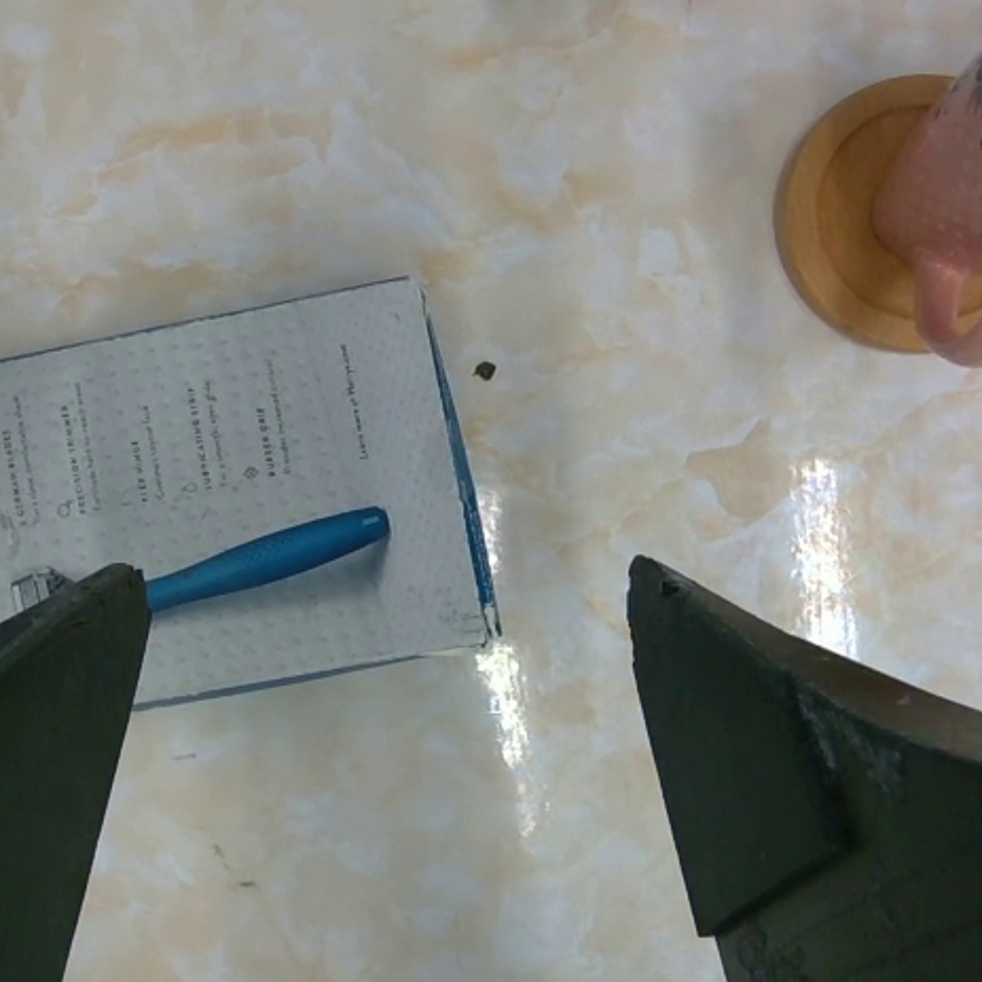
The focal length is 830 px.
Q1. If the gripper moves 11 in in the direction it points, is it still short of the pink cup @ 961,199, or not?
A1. no

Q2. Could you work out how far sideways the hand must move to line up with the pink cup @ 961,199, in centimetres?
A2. 15.1 cm to the right

